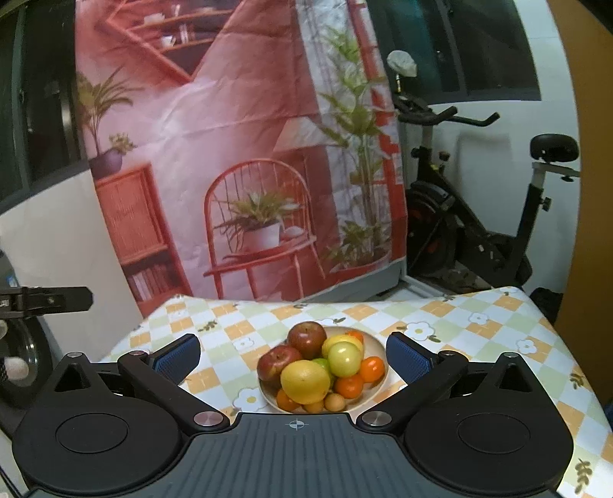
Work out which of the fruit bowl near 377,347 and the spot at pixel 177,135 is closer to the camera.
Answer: fruit bowl near 377,347
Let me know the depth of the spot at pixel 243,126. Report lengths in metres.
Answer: 0.887
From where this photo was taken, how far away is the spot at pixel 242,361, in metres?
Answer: 0.477
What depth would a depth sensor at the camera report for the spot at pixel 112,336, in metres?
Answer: 1.160
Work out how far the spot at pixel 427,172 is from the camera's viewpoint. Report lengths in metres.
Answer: 1.186
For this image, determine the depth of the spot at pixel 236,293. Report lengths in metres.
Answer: 1.065
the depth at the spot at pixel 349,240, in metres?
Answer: 1.212
